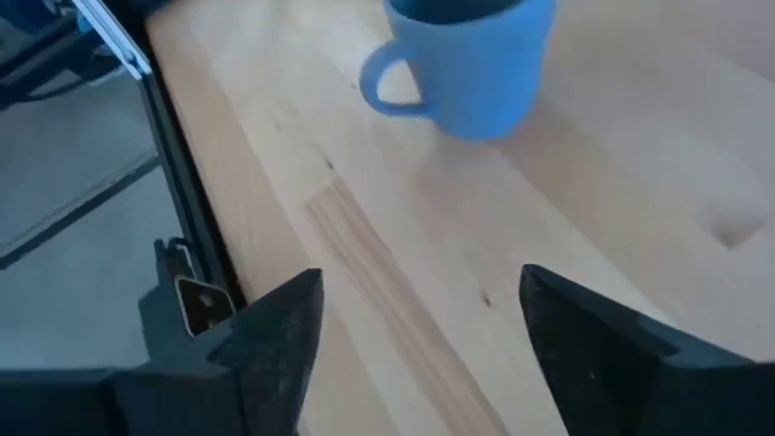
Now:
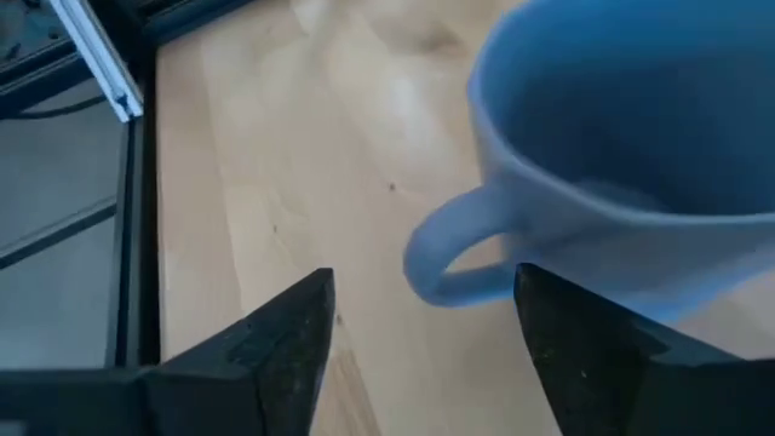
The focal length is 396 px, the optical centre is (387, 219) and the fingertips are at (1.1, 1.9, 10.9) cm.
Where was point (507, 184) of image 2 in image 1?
[404, 35]
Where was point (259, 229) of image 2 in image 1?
[267, 127]
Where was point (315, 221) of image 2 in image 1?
[306, 116]
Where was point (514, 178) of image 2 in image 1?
[406, 29]
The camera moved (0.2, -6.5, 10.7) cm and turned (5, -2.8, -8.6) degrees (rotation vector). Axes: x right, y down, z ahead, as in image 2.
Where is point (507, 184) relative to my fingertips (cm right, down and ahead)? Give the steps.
Same point in image 1: (404, 35)
Lens distortion: small
Corrected for the turn = (404, 35) rotated by (-5, 2.8, 8.6) degrees = (446, 80)
Shift in y = 80 - 184 = -104 px
Pixels from centre = 80 - 219 = -139 px
Depth = (focal length · move down - pixels from centre · move ahead) / shift = (396 · (-6.5) - (-139) · 10.7) / (-104) = (-2574 - (-1487.3)) / (-104) = -1086.7 / (-104) = 10.4 cm
Right of the camera = (x - centre x) · depth / focal length = (507 - 387) · 10.4 / 396 = 3.2 cm
Down from the camera = (y - centre y) · depth / focal length = (184 - 219) · 10.4 / 396 = -0.9 cm
Offset = (right, down, depth) - fingertips = (3.2, -0.9, 10.4) - (1.1, 1.9, 10.9) = (2.1, -2.8, -0.5) cm
Is that point where the fingertips would close? no
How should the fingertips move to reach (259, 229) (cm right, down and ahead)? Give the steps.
Same point in image 1: (267, 127)
Lens distortion: small
Corrected for the turn = (267, 127) rotated by (-5, 2.8, 8.6) degrees = (302, 149)
Shift in y = 149 - 229 = -80 px
Pixels from centre = 149 - 219 = -70 px
Depth = (focal length · move down - pixels from centre · move ahead) / shift = (396 · (-6.5) - (-70) · 10.7) / (-80) = (-2574 - (-749)) / (-80) = -1825 / (-80) = 22.8 cm
Right of the camera = (x - centre x) · depth / focal length = (259 - 387) · 22.8 / 396 = -7.4 cm
Down from the camera = (y - centre y) · depth / focal length = (229 - 219) · 22.8 / 396 = 0.6 cm
Offset = (right, down, depth) - fingertips = (-7.4, 0.6, 22.8) - (1.1, 1.9, 10.9) = (-8.5, -1.3, 11.9) cm
Is that point where the fingertips would close? no
